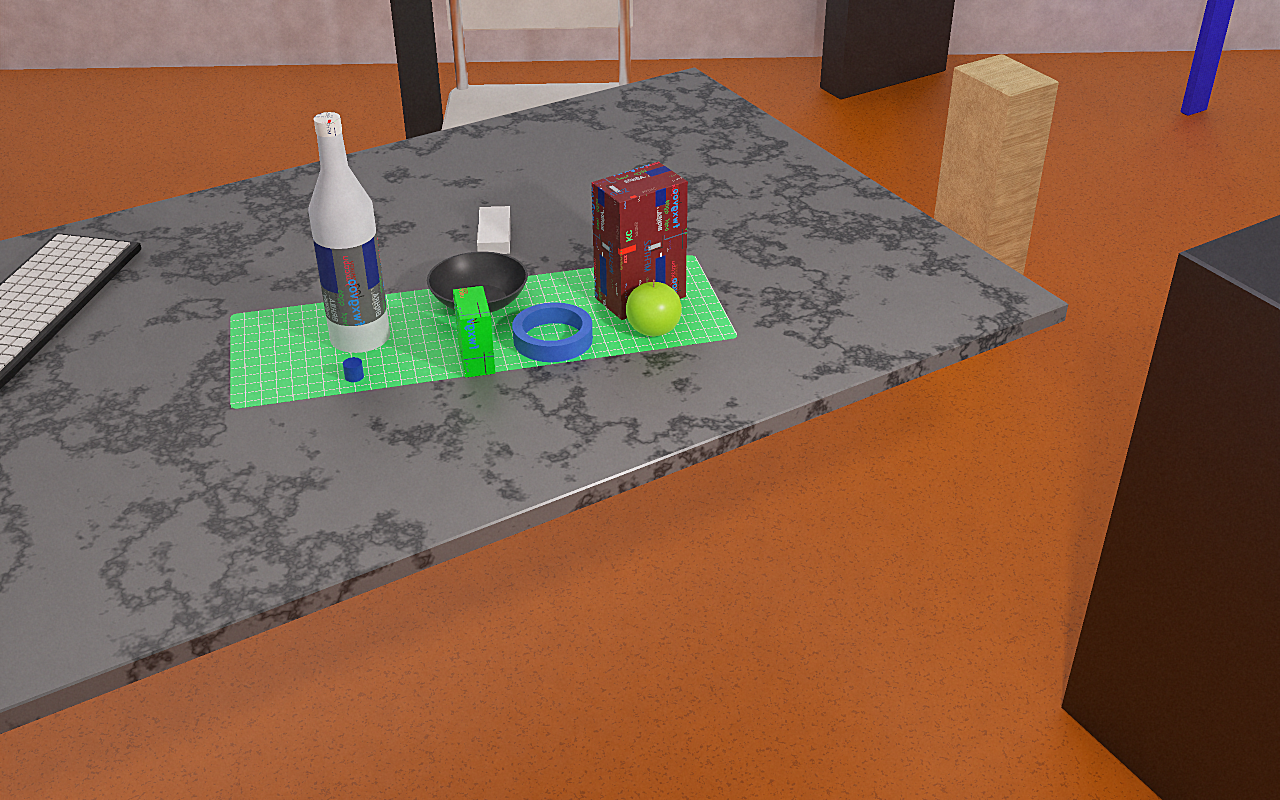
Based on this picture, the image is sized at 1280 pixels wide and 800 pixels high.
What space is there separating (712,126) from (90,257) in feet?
3.198

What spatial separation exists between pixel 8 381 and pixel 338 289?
0.421 metres

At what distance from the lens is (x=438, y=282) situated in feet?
6.003

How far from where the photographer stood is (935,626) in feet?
8.095

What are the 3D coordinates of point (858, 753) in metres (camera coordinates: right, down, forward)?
(0.353, 0.572, 2.241)

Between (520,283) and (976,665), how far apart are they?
1114 millimetres

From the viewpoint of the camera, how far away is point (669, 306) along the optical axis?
1726 mm

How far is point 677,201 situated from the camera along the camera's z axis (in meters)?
1.744

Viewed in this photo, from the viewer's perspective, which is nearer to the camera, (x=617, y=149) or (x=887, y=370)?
(x=887, y=370)

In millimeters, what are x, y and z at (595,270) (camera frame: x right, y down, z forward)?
(-58, -169, 1808)

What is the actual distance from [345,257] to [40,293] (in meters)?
0.470

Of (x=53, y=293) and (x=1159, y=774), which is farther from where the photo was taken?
(x=1159, y=774)

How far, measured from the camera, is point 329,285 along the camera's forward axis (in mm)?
1687

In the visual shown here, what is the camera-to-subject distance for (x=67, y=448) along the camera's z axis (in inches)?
62.49

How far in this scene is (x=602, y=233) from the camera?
175.7 cm

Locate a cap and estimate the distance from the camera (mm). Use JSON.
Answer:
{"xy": [353, 369], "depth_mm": 1676}

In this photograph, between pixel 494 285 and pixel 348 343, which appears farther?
pixel 494 285

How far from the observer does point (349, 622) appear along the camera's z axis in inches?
97.83
